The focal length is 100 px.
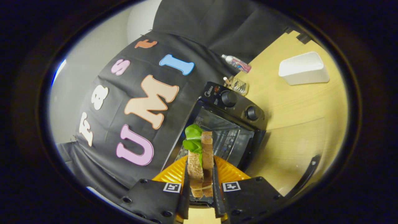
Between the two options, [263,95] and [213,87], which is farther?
[263,95]

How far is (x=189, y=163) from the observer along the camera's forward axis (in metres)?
0.102

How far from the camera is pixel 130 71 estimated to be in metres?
0.654

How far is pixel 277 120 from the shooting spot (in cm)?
19.8

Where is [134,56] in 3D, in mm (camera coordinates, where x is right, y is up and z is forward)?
(-677, 689, 682)

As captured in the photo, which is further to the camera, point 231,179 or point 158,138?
point 158,138

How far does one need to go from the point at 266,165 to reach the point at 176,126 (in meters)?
0.595

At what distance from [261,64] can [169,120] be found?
67.6 cm

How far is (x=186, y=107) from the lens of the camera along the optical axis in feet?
2.341

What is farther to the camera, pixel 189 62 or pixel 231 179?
pixel 189 62

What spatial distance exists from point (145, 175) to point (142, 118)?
0.480m

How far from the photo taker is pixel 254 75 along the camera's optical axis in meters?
0.427

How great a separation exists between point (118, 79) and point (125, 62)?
244 millimetres

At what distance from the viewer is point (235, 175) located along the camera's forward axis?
8.1 cm

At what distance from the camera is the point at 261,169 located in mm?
163

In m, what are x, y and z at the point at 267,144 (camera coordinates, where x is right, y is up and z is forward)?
(0.153, -0.076, 0.189)

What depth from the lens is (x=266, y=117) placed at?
24.2cm
